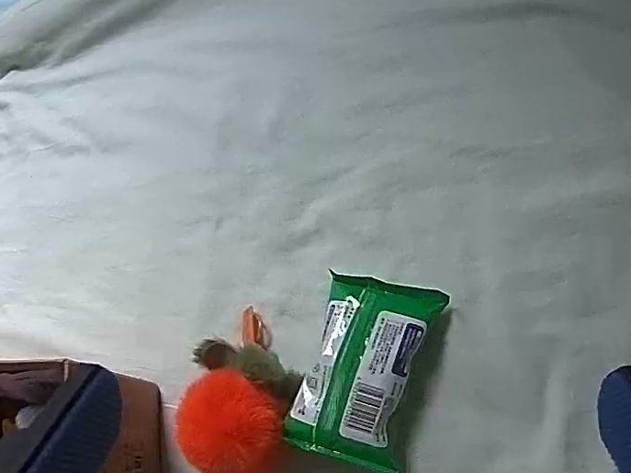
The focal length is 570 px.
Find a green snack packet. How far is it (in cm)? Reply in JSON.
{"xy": [378, 322], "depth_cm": 32.6}
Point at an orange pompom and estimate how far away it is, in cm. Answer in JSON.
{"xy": [230, 422], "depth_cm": 30.5}
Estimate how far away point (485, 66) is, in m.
0.40
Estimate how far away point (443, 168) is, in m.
0.38
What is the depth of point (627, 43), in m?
0.37
